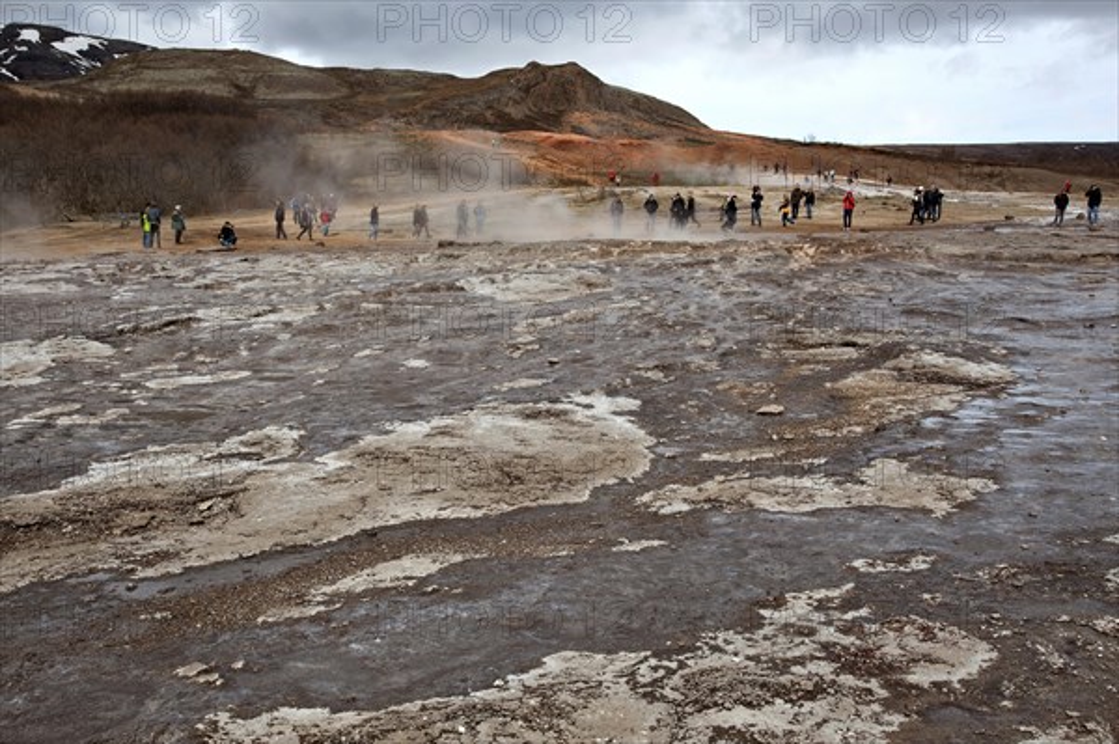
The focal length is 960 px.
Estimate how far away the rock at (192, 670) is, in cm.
509.4
